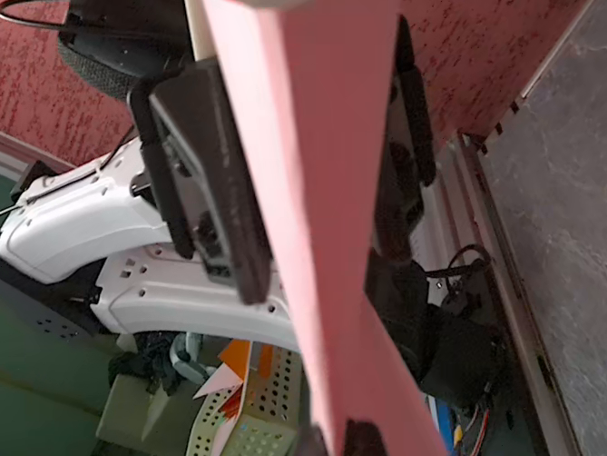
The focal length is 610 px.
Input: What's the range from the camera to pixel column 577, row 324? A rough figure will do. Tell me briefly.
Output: I'd estimate 45 cm.
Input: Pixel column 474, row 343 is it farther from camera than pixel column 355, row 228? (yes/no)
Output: Yes
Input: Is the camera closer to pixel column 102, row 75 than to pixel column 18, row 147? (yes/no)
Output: Yes
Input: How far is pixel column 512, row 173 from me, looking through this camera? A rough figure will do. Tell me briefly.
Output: Looks like 60 cm.
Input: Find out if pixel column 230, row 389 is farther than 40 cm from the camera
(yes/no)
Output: Yes
